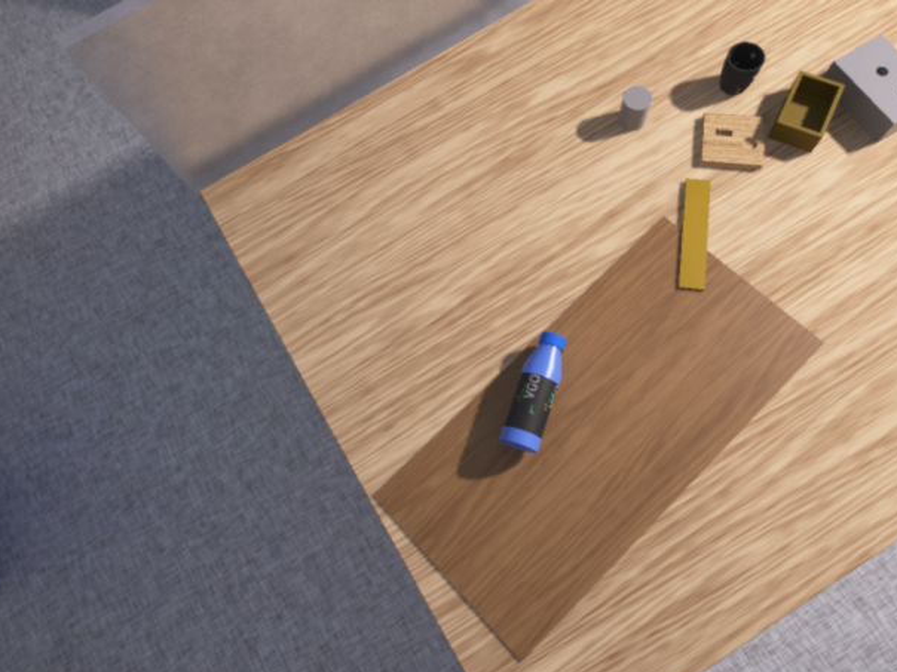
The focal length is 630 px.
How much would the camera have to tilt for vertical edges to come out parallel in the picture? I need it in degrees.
71°
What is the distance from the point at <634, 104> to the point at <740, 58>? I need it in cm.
16.3 cm
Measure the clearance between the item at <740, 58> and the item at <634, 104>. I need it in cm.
10.2 cm
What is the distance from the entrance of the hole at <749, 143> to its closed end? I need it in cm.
0.4 cm
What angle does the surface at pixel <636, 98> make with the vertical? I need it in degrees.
90°
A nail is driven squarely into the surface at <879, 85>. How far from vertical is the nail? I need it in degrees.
0°
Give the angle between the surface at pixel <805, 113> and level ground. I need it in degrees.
0°
